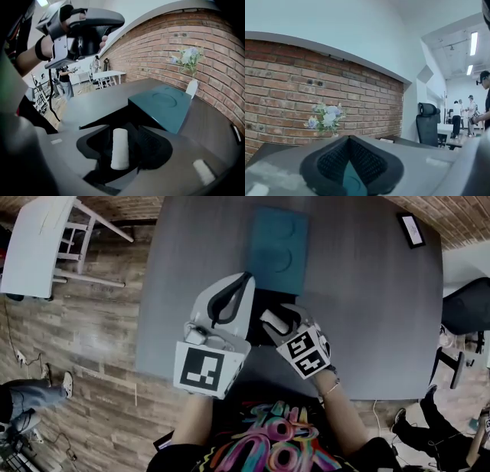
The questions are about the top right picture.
<question>What's the distance from my viewpoint to pixel (295, 33)?
A. 5 inches
B. 11 inches</question>
<answer>B</answer>
<question>Pixel (419, 81) closer than 100 inches to the lens?
A. No
B. Yes</question>
<answer>B</answer>
<question>What's the distance from my viewpoint to pixel (316, 71)?
A. 40 inches
B. 19 inches
C. 170 inches
D. 82 inches</question>
<answer>B</answer>
<question>Who is nearer to the camera, pixel (424, 98) or pixel (330, 111)?
A. pixel (330, 111)
B. pixel (424, 98)</question>
<answer>A</answer>
<question>Does pixel (308, 135) lie farther from the camera than pixel (393, 127)?
A. No
B. Yes</question>
<answer>A</answer>
<question>Distance between pixel (330, 111) and pixel (316, 71) please
A. 3 inches
B. 12 inches
C. 2 inches
D. 6 inches</question>
<answer>B</answer>
